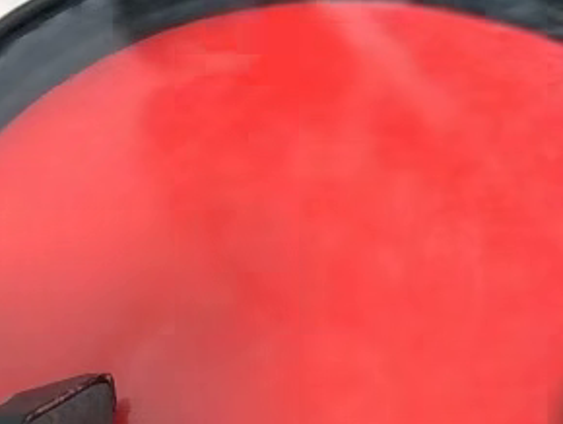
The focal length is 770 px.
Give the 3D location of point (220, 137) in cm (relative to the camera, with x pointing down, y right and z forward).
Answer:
(-1.2, -1.0, 12.9)

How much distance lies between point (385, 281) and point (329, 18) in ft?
0.18

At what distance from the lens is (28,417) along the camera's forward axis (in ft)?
0.24

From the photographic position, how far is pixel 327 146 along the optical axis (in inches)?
5.08

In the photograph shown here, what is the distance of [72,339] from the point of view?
10.5cm

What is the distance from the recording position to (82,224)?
117 millimetres

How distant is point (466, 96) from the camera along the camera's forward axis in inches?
5.39

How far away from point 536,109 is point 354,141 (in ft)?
0.11

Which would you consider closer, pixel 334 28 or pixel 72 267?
pixel 72 267

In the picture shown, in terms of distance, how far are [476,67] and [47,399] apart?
0.10m

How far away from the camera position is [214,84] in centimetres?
13.5

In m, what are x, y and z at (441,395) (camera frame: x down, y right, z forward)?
(0.025, 0.022, 0.103)

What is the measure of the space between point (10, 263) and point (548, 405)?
79 millimetres

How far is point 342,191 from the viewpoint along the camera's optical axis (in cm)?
12.4

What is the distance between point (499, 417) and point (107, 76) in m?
0.09

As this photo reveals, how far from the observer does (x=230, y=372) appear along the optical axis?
0.342 feet

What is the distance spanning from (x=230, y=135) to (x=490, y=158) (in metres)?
0.04

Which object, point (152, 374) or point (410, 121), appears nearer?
point (152, 374)

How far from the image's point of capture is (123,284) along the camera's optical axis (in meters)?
0.11

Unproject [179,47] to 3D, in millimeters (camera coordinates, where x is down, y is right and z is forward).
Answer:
(-28, -18, 139)
